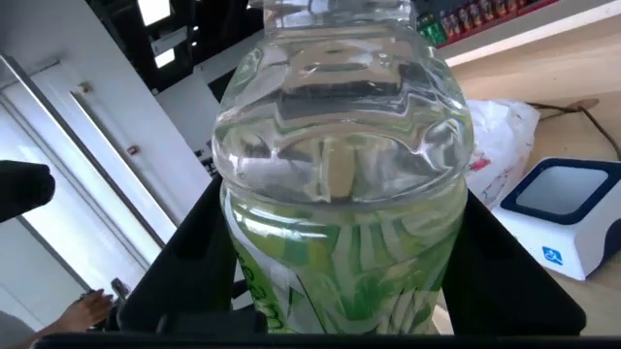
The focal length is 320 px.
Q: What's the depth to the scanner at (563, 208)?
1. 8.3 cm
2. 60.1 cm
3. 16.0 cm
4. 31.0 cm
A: 4
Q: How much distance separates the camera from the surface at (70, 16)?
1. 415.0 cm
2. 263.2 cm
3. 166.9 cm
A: 2
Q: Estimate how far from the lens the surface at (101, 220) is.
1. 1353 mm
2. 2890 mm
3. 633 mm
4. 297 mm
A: 2
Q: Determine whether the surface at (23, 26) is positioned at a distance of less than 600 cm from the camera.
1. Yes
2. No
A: 1
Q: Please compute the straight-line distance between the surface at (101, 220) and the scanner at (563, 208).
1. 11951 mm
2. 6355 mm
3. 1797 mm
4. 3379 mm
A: 4
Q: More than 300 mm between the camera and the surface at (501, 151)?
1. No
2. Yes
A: 2
